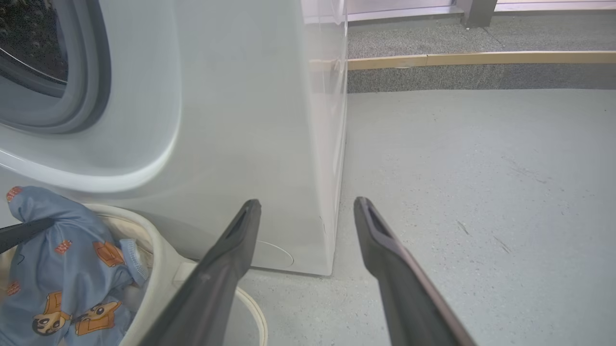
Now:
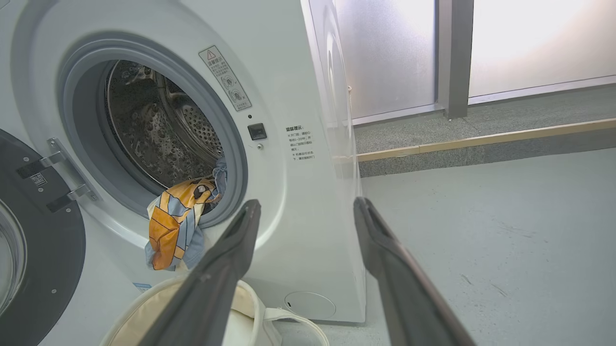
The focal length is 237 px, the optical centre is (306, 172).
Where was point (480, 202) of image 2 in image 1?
[489, 135]
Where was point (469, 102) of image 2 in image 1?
[496, 8]
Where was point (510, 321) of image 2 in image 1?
[512, 283]
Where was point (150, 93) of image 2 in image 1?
out of view
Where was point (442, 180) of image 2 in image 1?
[445, 104]
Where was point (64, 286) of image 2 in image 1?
out of view
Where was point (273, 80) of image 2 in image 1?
out of view
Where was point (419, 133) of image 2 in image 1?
[429, 40]
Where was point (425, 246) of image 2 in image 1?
[417, 182]
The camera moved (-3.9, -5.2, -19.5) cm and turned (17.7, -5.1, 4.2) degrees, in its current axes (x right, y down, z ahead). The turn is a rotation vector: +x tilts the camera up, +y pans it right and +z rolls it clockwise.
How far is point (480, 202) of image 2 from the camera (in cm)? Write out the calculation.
Match in image 1: (489, 135)
Lens distortion: small
Corrected for the turn = (489, 135) rotated by (-17.7, 5.1, -4.2) degrees = (522, 194)
Disparity in x = 522 - 480 = 42 px
Pixels from centre = 522 - 306 = 216 px
Depth = (focal length · move right - pixels from centre · move ahead) / disparity = (237 · (-3.9) - 216 · (-19.5)) / 42 = (-924.3 - (-4212)) / 42 = 3287.7 / 42 = 78.3 cm
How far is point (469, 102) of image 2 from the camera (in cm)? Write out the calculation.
Match in image 1: (496, 8)
Lens distortion: too large to triangulate
Estimated depth ≈ 112.2 cm
